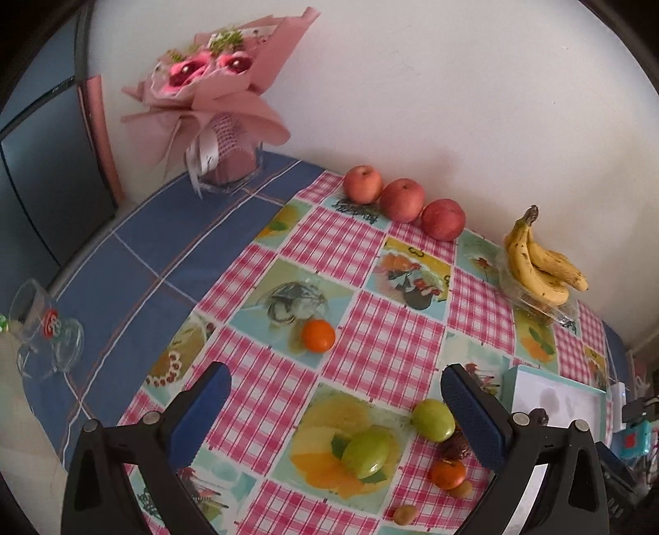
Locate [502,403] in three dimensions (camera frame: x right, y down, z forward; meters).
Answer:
(0.211, 0.142, 0.241)

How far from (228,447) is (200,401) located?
17.0cm

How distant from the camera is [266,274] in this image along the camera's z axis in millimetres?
312

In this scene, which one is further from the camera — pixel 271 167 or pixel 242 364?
pixel 271 167

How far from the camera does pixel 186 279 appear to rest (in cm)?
29.1

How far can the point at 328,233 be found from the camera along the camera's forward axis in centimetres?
36.2

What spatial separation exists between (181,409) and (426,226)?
0.41 metres

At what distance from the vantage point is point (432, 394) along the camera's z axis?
251 millimetres

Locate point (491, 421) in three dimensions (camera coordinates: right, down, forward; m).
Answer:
(0.052, 0.044, 0.064)

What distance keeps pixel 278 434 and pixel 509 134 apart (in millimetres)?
530

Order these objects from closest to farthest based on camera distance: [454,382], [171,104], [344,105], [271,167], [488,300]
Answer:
1. [454,382]
2. [171,104]
3. [488,300]
4. [344,105]
5. [271,167]

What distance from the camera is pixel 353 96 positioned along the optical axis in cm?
35.6

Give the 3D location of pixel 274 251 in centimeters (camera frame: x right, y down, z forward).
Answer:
(-8.0, -5.1, 33.3)

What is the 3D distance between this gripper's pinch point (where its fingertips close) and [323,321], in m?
0.13

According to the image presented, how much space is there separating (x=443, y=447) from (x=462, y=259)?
29.9 cm

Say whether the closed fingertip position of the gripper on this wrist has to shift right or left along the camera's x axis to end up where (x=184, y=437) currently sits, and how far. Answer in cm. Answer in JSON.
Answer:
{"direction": "left", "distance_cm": 4.8}

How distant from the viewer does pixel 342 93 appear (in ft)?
1.17

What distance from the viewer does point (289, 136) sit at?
10.86 inches

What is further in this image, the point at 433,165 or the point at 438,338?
the point at 433,165

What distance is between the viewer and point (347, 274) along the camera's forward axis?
32.5cm

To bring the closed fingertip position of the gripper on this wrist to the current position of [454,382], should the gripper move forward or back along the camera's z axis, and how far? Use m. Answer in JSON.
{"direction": "back", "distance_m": 0.041}

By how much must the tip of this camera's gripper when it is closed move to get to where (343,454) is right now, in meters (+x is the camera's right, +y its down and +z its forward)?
(0.009, 0.112, 0.060)

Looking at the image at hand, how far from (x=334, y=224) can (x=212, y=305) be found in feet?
0.69

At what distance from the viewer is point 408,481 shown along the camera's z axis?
193 mm

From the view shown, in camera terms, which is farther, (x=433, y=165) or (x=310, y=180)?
(x=310, y=180)

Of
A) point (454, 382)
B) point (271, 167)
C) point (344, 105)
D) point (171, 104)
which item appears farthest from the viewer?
point (271, 167)

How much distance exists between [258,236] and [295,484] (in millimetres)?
313
